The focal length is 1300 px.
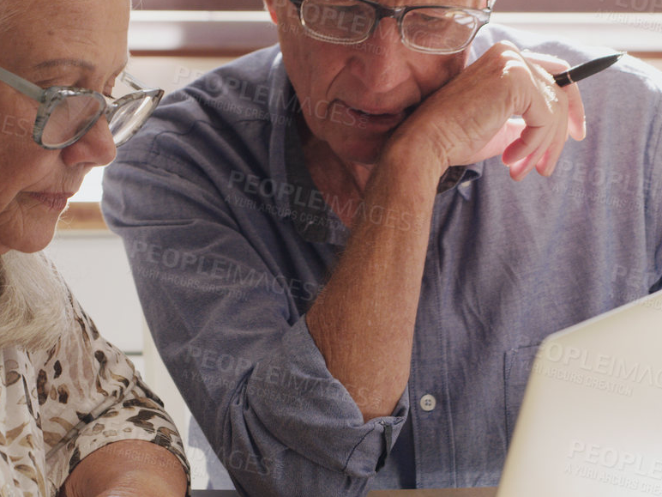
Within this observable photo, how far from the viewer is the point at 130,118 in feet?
3.63

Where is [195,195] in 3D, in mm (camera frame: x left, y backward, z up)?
(147, -1405, 58)

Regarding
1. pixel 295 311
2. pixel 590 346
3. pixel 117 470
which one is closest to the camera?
pixel 590 346

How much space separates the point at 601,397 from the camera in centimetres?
74

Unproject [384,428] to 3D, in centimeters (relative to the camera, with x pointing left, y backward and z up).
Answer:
(-5, -119, -16)

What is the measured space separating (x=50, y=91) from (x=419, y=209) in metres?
0.42

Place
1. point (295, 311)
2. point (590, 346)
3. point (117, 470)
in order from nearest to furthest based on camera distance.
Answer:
1. point (590, 346)
2. point (117, 470)
3. point (295, 311)

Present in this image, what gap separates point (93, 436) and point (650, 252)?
698mm

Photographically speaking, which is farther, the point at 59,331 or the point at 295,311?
the point at 295,311

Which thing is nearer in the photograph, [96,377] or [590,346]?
[590,346]

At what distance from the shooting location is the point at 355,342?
3.94ft

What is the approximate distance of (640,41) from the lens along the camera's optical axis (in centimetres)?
284

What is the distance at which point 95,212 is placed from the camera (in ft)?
6.91

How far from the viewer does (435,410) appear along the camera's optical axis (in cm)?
144

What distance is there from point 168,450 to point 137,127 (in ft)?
1.01

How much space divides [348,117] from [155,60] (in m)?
1.45

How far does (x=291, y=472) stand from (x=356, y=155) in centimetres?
39

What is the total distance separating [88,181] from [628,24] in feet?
4.04

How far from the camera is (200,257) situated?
1337 mm

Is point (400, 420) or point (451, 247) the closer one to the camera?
point (400, 420)

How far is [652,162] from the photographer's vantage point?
1514mm

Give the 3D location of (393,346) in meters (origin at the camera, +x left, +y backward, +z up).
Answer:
(-0.06, -1.22, -0.09)

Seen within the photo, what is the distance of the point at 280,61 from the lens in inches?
60.1
